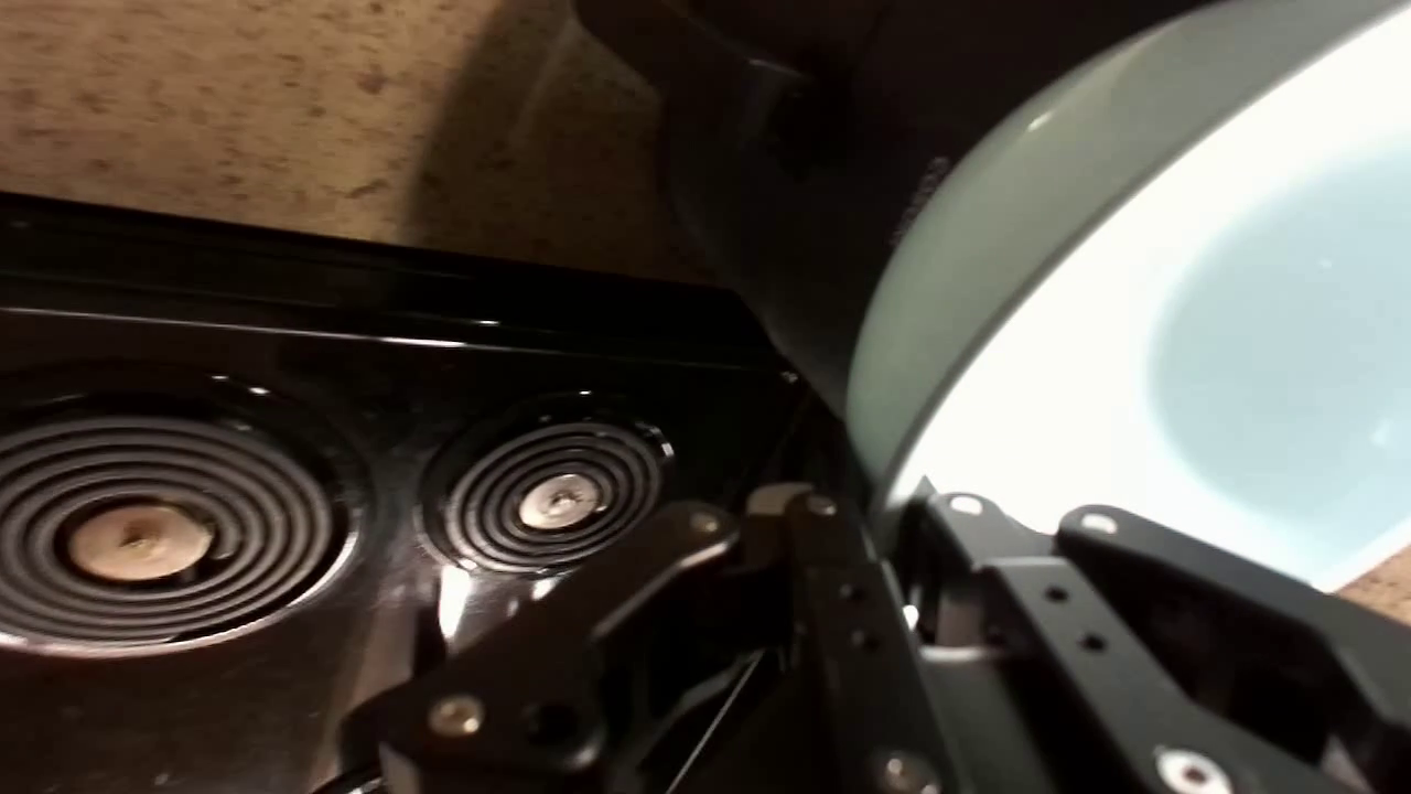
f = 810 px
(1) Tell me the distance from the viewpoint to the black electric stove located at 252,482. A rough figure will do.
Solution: 451 millimeters
